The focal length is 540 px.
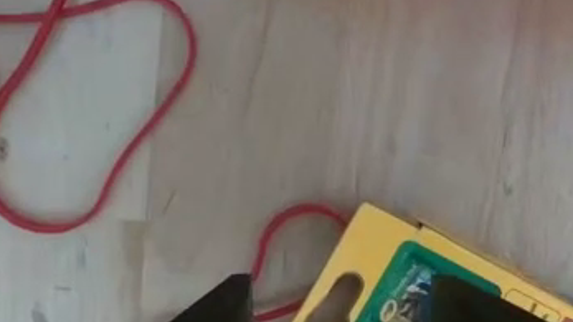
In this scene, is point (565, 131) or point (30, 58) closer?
point (30, 58)

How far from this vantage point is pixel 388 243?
143mm

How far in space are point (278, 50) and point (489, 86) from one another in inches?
2.30

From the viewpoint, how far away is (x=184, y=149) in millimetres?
139

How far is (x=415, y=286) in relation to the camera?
14.5 centimetres

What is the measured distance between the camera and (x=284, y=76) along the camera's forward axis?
0.459 feet

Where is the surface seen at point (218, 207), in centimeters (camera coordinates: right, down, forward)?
(-1.8, 1.2, 14.3)

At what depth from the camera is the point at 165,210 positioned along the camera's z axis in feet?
0.463

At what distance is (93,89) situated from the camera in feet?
0.442

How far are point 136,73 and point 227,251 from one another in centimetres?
5.2

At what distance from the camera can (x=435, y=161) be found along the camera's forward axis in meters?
0.148

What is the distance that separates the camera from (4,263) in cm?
13.8

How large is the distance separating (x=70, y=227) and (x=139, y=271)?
0.84 inches

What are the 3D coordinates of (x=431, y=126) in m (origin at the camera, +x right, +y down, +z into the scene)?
(0.040, -0.009, 0.146)

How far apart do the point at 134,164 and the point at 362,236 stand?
63 mm

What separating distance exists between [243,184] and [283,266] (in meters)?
0.026

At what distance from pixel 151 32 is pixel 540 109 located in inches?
4.20

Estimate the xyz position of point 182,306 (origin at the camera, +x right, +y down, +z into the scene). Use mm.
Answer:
(-29, 40, 146)

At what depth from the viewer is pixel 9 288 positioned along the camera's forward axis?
14.0 cm
